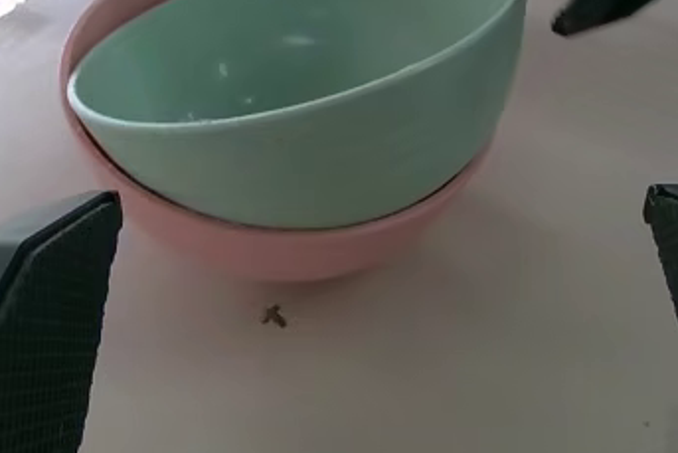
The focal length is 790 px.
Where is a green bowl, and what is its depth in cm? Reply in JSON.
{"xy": [339, 32], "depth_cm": 26.1}
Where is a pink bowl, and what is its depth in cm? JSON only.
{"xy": [246, 252], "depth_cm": 19.4}
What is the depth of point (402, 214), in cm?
19.3
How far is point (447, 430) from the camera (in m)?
0.199
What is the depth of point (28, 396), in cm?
7.2
